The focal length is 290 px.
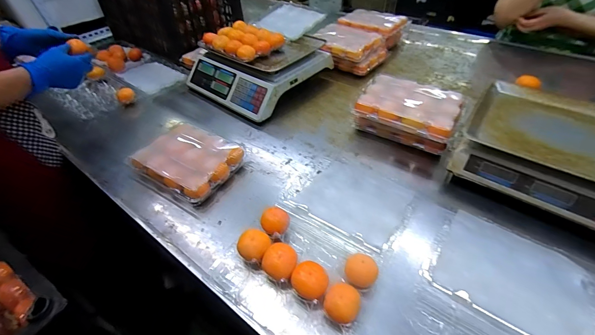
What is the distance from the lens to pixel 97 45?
1.15 meters

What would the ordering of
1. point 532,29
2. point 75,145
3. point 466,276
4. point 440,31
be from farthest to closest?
point 440,31 > point 532,29 > point 75,145 > point 466,276

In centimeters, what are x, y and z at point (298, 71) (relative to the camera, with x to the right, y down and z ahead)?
(0.2, -25.2, 76.3)

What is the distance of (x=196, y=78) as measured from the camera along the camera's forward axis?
2.811 ft

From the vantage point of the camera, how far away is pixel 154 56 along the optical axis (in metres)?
1.02

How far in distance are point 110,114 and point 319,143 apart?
59.1 centimetres

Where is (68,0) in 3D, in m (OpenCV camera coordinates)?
(-0.816, -0.594, 1.034)

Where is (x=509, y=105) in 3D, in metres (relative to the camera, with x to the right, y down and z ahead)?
(0.433, -0.127, 0.590)

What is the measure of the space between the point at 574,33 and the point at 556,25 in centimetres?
7.1

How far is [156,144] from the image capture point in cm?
63.5

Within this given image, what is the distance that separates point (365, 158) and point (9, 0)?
116.0 cm

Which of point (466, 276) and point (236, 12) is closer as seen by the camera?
point (466, 276)

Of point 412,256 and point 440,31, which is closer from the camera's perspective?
point 412,256

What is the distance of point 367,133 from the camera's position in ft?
2.27

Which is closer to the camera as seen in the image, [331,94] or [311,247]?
[311,247]

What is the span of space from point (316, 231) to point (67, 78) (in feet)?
2.10

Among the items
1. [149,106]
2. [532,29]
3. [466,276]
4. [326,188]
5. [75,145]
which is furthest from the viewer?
[532,29]

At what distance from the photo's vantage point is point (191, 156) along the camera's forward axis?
0.61m

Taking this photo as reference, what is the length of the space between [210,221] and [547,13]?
1.26 metres

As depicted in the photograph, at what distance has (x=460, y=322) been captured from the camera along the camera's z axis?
1.296 ft

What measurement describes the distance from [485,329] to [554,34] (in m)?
1.16

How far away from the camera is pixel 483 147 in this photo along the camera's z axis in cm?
51.5

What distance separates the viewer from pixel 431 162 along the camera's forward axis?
0.65 meters
